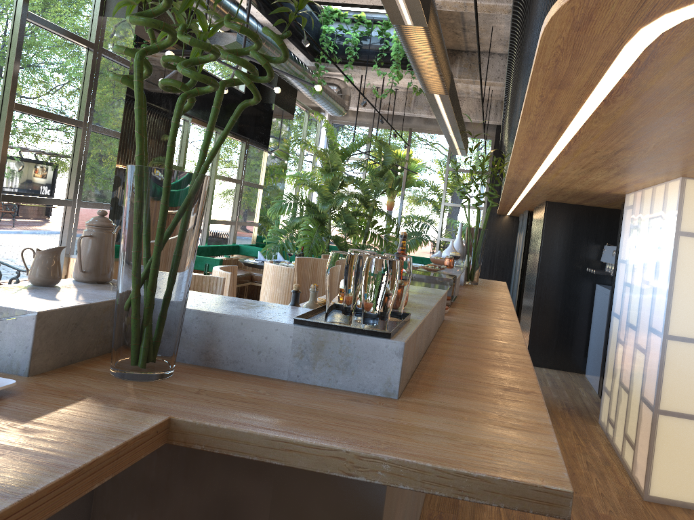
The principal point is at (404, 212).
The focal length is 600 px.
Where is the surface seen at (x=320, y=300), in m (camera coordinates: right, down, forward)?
(-0.42, 0.45, 3.02)

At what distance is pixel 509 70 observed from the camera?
7.08 metres

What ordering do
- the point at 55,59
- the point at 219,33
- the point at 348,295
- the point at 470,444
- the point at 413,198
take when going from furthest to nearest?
the point at 413,198, the point at 219,33, the point at 55,59, the point at 348,295, the point at 470,444

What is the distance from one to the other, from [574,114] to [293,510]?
1709 mm

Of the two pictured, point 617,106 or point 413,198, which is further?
point 413,198

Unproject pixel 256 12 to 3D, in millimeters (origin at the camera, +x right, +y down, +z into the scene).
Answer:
(-2255, -3037, 9155)

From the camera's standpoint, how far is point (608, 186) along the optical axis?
4860 mm

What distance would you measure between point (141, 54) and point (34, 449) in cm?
90

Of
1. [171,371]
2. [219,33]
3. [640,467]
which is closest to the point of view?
[171,371]

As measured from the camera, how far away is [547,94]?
212cm

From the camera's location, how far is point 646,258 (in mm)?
4377

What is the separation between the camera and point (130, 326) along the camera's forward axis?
1.44 metres

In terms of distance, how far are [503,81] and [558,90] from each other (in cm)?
785

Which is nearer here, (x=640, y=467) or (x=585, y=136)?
(x=585, y=136)

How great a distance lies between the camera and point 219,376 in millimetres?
1589

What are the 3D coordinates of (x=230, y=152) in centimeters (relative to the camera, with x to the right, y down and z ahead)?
(-281, -96, 974)

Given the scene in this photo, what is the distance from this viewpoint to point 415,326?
73.1 inches

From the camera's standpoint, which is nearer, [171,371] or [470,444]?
[470,444]

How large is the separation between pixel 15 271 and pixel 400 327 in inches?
207

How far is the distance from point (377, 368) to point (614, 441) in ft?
12.3

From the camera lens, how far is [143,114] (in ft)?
4.80

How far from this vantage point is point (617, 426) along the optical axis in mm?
4599

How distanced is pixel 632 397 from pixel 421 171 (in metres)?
10.1
